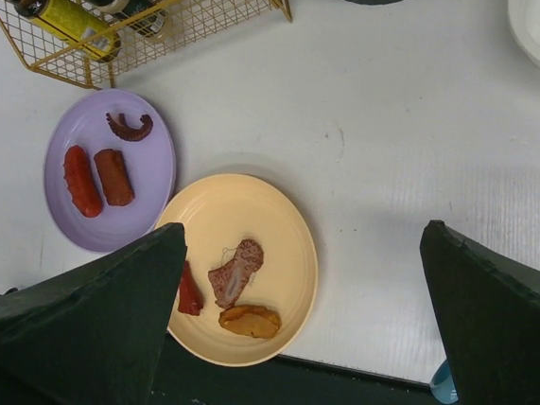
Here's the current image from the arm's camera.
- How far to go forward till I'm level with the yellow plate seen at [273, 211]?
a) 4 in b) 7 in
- b) 7 in
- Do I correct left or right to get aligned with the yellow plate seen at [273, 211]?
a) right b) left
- b) left
